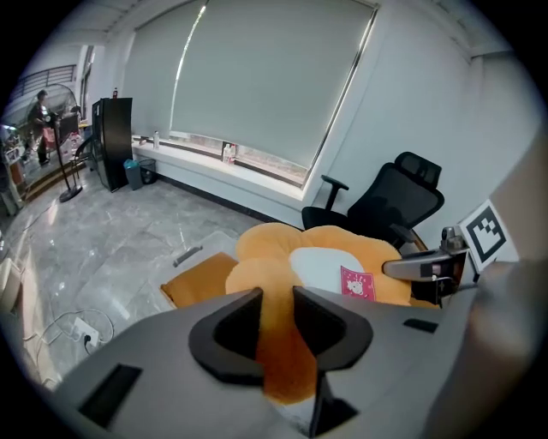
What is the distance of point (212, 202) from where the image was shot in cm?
127.5

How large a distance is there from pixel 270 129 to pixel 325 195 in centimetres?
71.9

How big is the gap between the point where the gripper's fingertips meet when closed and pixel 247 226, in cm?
109.2

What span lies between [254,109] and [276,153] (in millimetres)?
421

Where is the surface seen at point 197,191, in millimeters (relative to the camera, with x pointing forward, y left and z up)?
(1258, 845, 322)

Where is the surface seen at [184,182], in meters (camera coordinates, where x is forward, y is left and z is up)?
(1.223, 1.003, 0.432)

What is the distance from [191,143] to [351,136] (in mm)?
1674

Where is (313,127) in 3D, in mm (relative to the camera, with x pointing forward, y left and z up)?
(863, -300, 738)

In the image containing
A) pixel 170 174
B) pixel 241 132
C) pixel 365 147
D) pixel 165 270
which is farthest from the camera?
pixel 170 174

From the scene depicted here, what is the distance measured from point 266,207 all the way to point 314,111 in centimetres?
89.7

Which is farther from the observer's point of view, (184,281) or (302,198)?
(302,198)

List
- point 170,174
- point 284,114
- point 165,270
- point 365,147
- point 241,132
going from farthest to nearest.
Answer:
point 170,174 → point 241,132 → point 284,114 → point 365,147 → point 165,270

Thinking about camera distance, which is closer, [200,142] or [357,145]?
[357,145]

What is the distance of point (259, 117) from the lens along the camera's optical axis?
90.3 cm

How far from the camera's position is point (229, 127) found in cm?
99.4

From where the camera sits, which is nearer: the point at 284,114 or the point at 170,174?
the point at 284,114

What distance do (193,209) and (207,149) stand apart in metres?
0.720

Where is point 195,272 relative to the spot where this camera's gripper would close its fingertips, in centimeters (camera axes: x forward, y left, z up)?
(40.9, 37.6, -18.1)

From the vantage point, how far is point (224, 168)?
1.121 meters

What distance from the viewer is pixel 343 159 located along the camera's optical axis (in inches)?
32.31

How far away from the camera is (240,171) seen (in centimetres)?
115.7

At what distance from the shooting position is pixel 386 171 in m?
0.736

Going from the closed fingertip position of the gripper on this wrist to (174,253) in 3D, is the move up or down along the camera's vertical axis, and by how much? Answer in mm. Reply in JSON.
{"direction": "down", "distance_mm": 165}

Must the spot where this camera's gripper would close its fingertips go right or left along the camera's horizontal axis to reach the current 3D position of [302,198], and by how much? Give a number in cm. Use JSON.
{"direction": "right", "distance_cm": 21.9}

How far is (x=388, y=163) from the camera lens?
727 millimetres

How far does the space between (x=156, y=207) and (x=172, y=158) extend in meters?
0.559

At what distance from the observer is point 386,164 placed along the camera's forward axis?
2.422 ft
